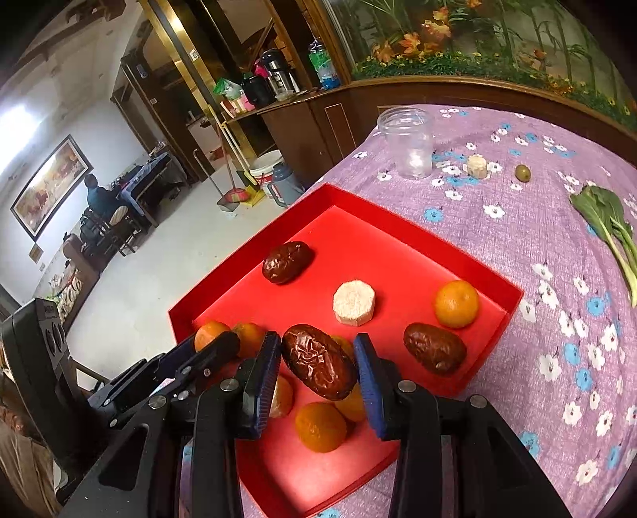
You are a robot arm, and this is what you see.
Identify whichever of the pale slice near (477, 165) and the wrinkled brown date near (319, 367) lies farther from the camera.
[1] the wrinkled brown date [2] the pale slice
[2]
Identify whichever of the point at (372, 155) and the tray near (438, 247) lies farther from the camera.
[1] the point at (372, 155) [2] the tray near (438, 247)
[1]
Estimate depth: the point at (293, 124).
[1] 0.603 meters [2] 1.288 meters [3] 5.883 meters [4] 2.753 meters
[2]
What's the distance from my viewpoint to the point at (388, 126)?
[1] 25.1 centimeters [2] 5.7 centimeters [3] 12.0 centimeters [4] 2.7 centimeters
[1]
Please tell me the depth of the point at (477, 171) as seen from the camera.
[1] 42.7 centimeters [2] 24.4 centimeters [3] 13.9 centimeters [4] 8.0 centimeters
[2]
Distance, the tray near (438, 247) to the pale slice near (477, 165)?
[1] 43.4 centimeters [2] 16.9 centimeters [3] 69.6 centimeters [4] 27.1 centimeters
[2]
